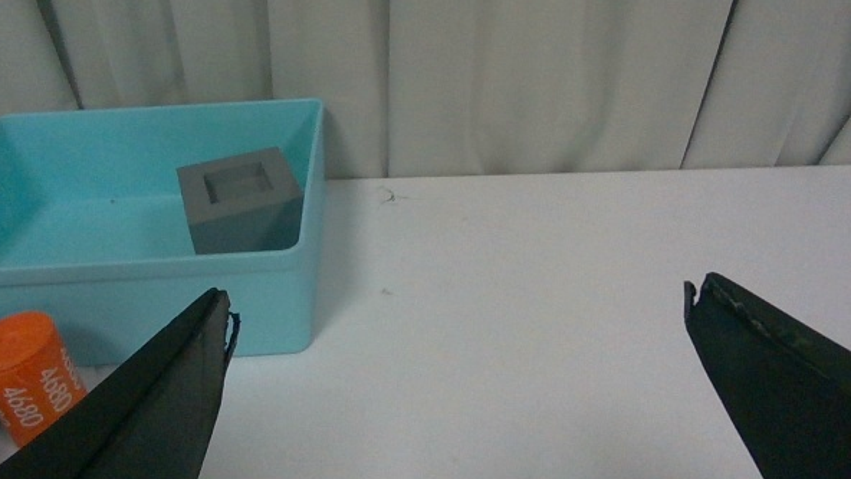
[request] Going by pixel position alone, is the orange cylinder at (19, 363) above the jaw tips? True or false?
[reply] false
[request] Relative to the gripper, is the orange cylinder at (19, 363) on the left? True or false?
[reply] true
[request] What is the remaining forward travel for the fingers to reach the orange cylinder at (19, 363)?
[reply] 143 millimeters
